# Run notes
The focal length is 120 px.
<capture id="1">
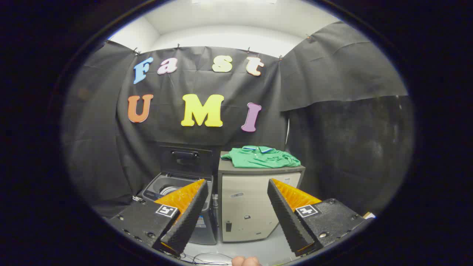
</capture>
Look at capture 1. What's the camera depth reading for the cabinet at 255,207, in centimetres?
46.8 cm
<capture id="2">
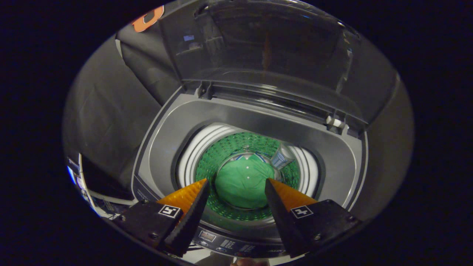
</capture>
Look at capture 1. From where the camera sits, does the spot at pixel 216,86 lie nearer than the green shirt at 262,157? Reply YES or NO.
NO
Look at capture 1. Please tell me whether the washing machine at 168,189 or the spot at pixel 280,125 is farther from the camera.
the spot at pixel 280,125
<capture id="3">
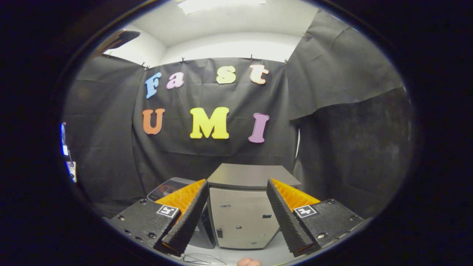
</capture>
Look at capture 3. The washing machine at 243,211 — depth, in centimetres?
41.5 cm
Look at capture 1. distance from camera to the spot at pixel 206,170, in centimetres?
70.9 cm
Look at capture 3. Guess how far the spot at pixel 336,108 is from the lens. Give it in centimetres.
48.4 cm
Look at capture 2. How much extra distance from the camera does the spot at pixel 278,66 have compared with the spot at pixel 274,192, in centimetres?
2.0 cm
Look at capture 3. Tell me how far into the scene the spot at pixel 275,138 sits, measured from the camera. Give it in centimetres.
102.7 cm
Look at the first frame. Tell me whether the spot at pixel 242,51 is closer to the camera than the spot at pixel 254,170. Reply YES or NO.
NO
